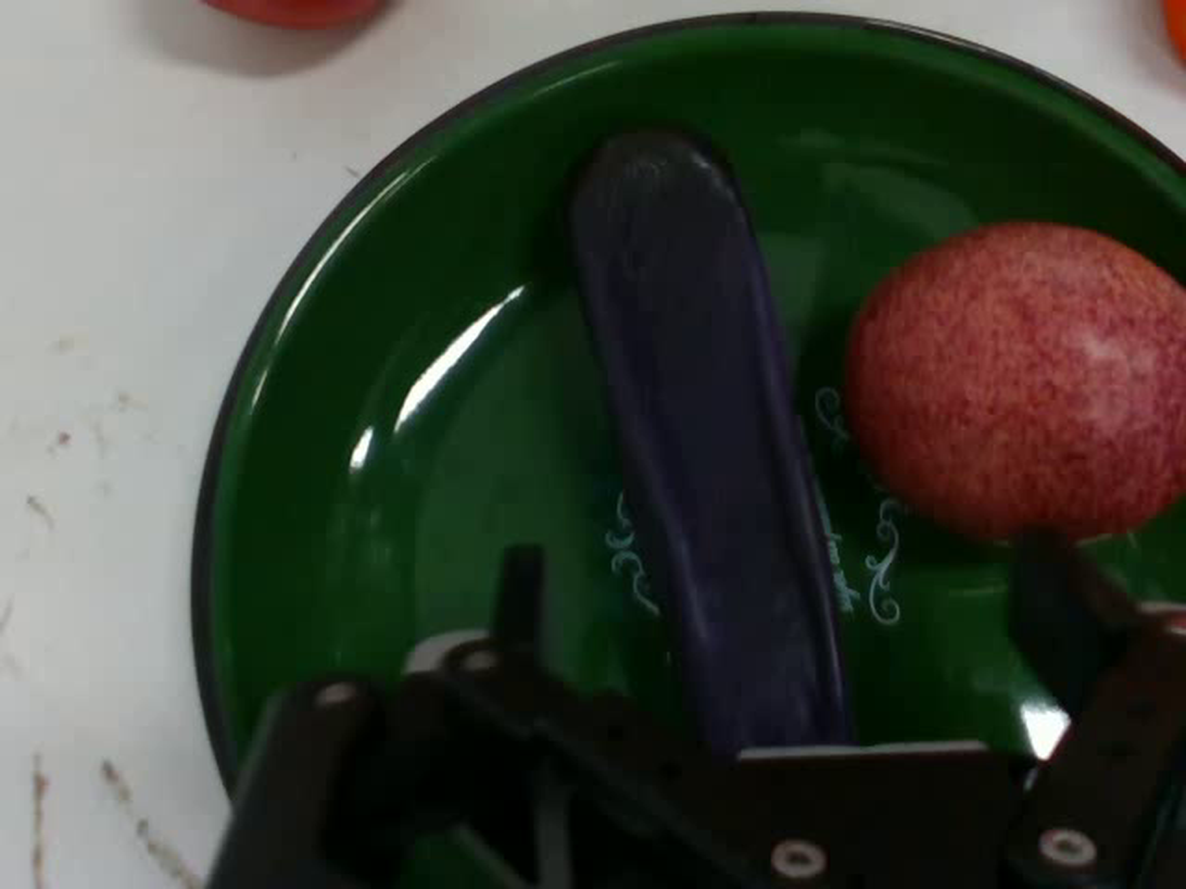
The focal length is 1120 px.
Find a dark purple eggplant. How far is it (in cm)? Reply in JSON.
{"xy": [705, 462], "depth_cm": 20.5}
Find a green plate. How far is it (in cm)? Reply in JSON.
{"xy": [408, 462], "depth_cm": 23.7}
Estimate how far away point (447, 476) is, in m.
0.236
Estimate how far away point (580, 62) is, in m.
0.224
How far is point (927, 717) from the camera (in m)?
0.218
